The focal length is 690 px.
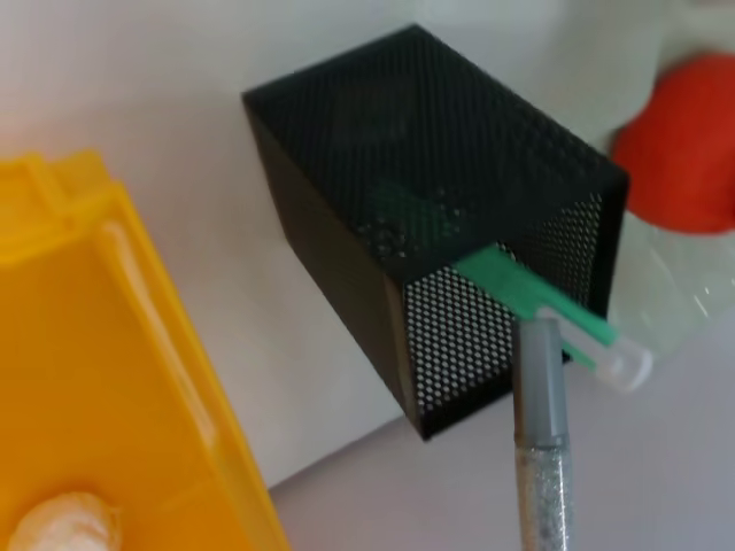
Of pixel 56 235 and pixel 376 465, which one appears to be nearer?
pixel 56 235

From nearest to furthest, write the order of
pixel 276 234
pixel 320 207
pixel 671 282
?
pixel 320 207 < pixel 276 234 < pixel 671 282

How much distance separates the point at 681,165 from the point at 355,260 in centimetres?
19.5

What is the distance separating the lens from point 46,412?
0.274 m

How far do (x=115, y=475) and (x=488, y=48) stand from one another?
0.242 m

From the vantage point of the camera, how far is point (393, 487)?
1.265 feet

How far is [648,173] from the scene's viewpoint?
0.325 meters

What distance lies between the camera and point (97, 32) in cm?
20.4

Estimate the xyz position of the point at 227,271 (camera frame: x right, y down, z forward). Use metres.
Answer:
(-0.059, -0.002, 0.280)

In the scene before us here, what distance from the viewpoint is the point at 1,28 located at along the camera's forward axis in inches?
7.54

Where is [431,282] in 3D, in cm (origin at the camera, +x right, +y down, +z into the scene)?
(2.1, 0.2, 25.5)

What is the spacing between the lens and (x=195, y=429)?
0.162 meters

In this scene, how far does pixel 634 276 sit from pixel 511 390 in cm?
19.8

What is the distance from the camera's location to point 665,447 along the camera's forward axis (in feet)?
1.240

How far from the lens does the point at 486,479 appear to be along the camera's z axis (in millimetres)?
381

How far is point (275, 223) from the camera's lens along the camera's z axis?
10.92 inches

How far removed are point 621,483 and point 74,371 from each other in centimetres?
27.4

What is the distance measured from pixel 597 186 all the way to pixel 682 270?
9.74 inches

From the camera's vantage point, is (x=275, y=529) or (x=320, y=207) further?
(x=320, y=207)

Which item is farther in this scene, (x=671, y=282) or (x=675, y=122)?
(x=671, y=282)

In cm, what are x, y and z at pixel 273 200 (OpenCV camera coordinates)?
(-3.9, -3.0, 26.9)

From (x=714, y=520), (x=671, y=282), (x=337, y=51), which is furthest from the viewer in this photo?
(x=671, y=282)

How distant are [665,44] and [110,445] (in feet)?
0.999
